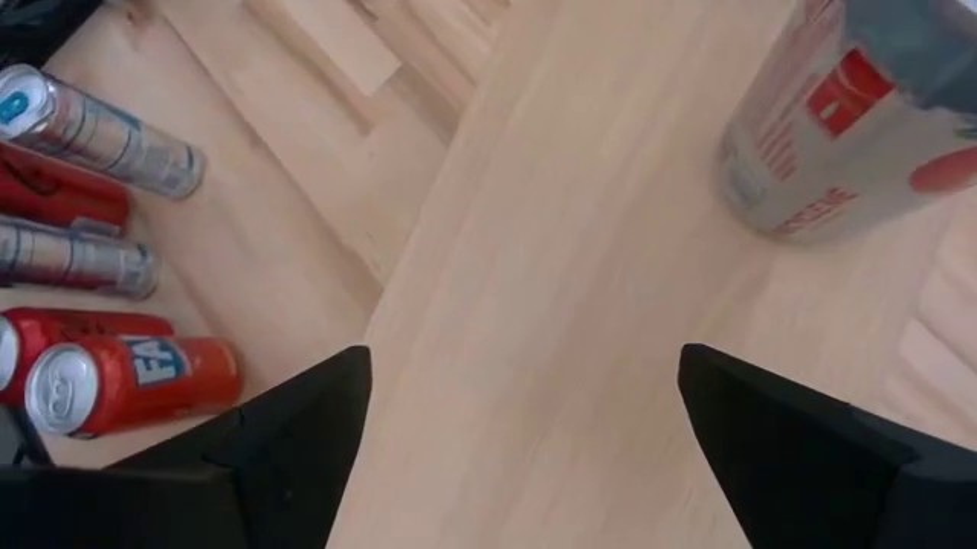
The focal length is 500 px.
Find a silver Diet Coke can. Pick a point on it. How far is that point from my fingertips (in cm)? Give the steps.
Where the fingertips would meet: at (532, 362), depth ≈ 10.9 cm
Silver Diet Coke can: at (52, 256), depth ≈ 35.7 cm
Ahead = object depth - fingertip depth = 35.7 - 10.9 = 24.8 cm
Right of the fingertips ≈ -32.5 cm
Down from the fingertips ≈ -3.4 cm
Distance = sqrt(ahead^2 + right^2 + down^2) = sqrt(24.8^2 + (-32.5)^2 + (-3.4)^2) = 41.0 cm
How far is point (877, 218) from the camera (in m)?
0.143
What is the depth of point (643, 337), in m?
0.199
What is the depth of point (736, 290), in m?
0.193
